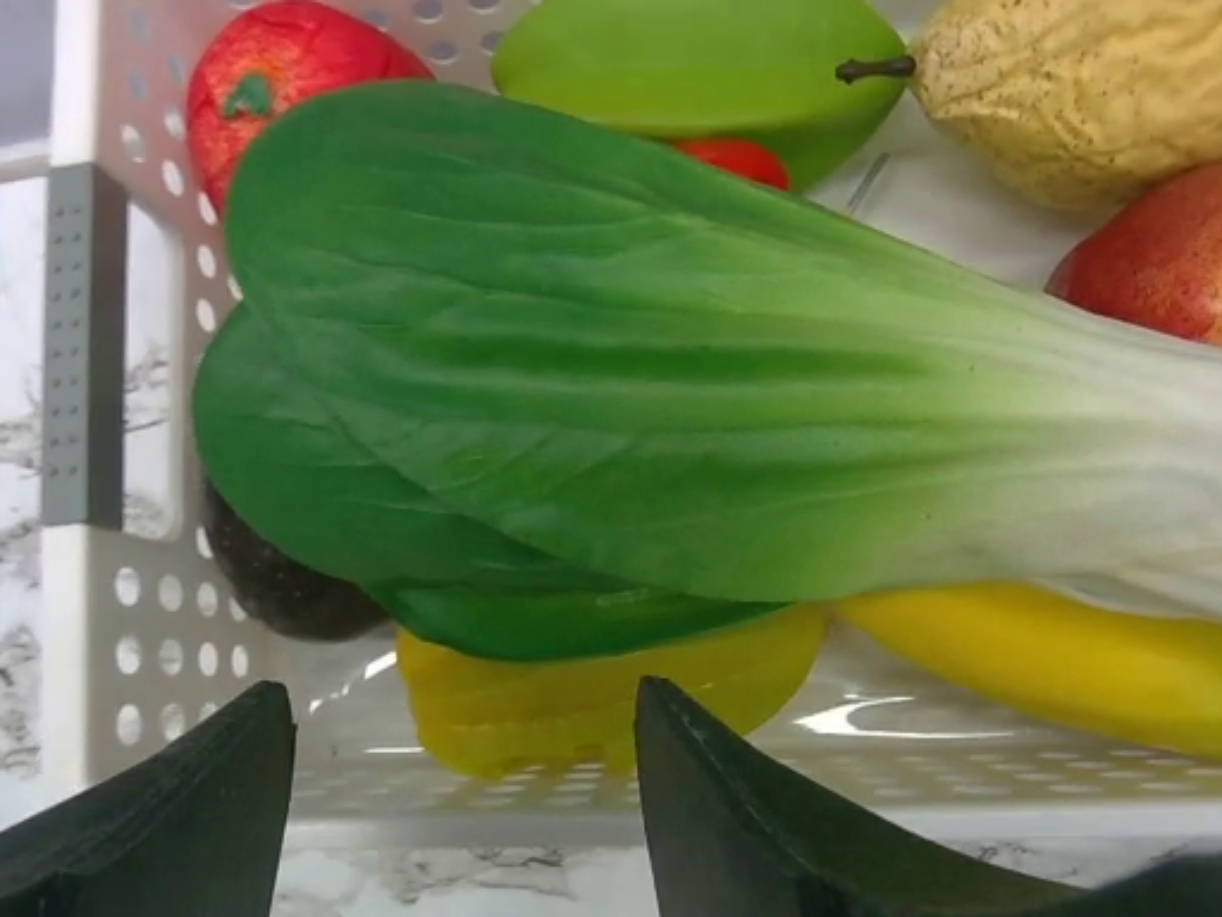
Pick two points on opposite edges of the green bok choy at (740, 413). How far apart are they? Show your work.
True span ≈ 7.6 cm
Edge pixels: (674, 637), (804, 202)
Span in pixels = √((804 - 674)² + (637 - 202)²) = 454 px
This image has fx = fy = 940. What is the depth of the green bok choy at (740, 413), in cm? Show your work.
Distance from the camera = focal length · true span / span in pixels = 940 · 7.6 / 454 = 15.7 cm
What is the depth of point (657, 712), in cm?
12.6
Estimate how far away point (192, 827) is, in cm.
9.8
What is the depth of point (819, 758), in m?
0.224
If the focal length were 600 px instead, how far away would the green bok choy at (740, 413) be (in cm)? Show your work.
Distance from the camera = focal length · true span / span in pixels = 600 · 7.6 / 454 = 10.0 cm
